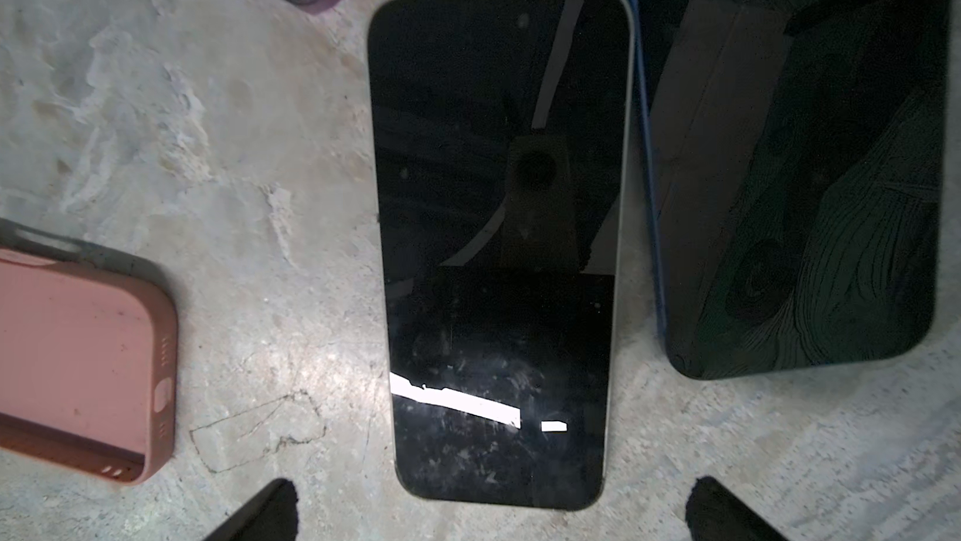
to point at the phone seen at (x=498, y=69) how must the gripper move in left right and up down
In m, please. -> Right by 0.004 m / up by 0.086 m
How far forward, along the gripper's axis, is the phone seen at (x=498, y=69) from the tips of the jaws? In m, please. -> 0.057 m
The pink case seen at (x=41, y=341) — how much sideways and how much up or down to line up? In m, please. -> Left by 0.167 m / up by 0.000 m
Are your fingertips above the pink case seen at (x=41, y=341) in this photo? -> No
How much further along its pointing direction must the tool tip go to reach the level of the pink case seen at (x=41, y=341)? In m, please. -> 0.063 m
